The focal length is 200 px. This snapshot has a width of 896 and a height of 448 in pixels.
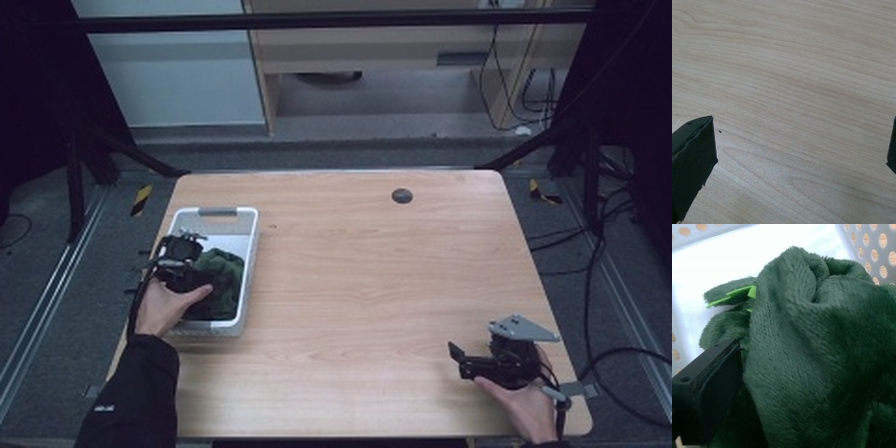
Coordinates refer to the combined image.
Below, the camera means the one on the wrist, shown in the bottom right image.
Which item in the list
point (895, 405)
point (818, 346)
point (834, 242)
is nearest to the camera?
point (818, 346)

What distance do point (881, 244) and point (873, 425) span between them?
110 mm

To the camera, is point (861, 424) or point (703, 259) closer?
point (861, 424)

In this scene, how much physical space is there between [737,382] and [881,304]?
0.215ft

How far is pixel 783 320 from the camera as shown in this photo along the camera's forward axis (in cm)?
7.7

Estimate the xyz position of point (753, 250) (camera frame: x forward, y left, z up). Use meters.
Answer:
(0.179, 0.026, 0.074)

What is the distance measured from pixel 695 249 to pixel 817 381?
171 mm

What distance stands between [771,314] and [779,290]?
0.042 feet

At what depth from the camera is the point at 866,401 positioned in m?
0.068

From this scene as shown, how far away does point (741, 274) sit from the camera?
176mm

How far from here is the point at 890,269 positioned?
0.124 m

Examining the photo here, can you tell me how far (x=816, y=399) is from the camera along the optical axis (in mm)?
66

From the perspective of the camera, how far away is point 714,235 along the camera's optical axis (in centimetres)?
18.3

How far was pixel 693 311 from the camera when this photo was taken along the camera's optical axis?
0.172 m

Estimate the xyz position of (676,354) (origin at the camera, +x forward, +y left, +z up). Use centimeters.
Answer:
(15.0, 7.5, -1.3)

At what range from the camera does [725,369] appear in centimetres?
7.9

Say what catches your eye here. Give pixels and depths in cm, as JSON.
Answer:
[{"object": "green cloth", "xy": [831, 364], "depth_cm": 6.6}]
